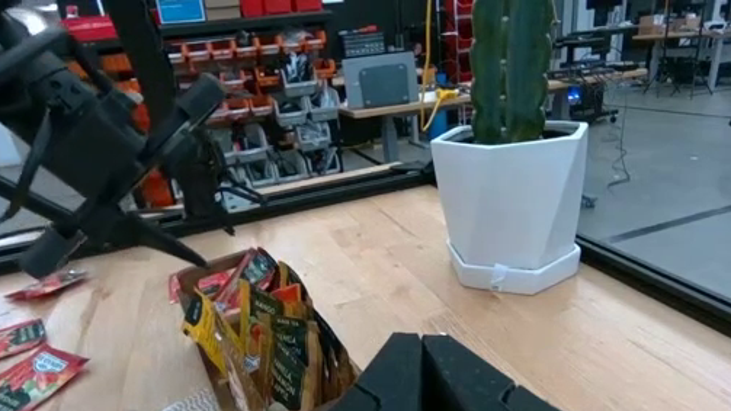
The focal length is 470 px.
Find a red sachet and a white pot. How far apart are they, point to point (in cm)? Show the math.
Red sachet: at (19, 389), depth ≈ 38.4 cm
White pot: at (510, 186), depth ≈ 40.1 cm
Difference in the image plane ≈ 44.2 cm
Depth difference = 40.1 - 38.4 = 1.7 cm
Distance = √(difference in the image plane² + depth difference²) = √(44.2² + 1.7²) = 44.2 cm
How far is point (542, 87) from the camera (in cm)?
40.4
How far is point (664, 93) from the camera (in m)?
4.737
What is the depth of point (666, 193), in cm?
306.2
